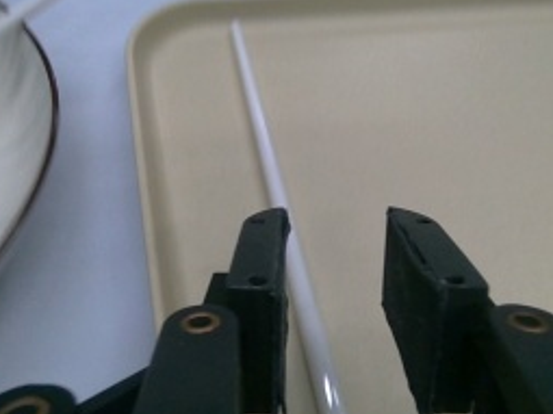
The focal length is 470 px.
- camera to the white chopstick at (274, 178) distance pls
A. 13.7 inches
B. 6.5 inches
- B.
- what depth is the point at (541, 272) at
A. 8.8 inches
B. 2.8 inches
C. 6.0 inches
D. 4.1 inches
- C.
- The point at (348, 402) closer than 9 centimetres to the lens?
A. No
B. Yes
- A.
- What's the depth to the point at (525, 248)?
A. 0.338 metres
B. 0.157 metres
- B.
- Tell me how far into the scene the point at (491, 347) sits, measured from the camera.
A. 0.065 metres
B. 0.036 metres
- A.
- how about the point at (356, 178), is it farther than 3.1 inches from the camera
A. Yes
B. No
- A.
